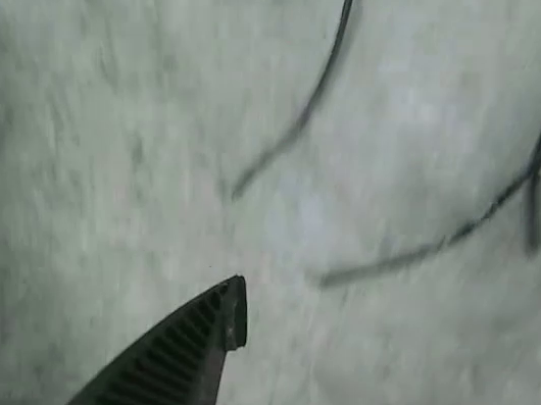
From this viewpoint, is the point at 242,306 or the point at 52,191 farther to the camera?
the point at 52,191

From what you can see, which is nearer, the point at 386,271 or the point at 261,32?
the point at 261,32

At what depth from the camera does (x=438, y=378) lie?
257mm

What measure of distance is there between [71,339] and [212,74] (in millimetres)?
157

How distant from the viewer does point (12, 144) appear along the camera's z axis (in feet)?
0.717

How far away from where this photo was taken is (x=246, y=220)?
23.0 cm

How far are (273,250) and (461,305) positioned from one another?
10.7 centimetres

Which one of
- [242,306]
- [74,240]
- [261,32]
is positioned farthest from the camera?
[74,240]

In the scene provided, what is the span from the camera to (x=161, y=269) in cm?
23.7

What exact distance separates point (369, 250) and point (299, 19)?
115 mm

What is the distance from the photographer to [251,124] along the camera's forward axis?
217 mm

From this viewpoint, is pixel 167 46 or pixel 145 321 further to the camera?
pixel 145 321

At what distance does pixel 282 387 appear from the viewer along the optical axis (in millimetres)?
258

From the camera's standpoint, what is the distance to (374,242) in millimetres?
233

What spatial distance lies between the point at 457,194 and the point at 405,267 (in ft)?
0.150

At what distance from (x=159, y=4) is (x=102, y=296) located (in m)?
0.144

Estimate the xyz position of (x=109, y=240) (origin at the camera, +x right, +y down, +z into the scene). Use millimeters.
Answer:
(-80, 19, 232)

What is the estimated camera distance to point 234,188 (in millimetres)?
225

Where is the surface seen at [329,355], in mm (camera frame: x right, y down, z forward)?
(33, 85, 252)

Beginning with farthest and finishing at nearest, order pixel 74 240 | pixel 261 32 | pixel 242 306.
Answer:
pixel 74 240
pixel 261 32
pixel 242 306

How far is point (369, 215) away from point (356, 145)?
3.6 centimetres

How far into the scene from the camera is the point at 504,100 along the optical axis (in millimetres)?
215

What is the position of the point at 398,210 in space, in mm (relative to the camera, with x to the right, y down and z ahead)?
(64, 4, 228)
